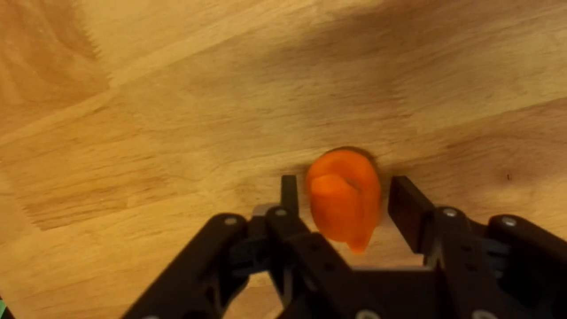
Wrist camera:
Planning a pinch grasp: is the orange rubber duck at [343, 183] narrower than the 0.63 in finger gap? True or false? False.
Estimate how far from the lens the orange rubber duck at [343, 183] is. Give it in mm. The camera is separated from the orange rubber duck at [343, 183] by 158 mm.
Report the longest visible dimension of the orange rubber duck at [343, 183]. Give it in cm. The maximum extent of the orange rubber duck at [343, 183] is roughly 5.6 cm.
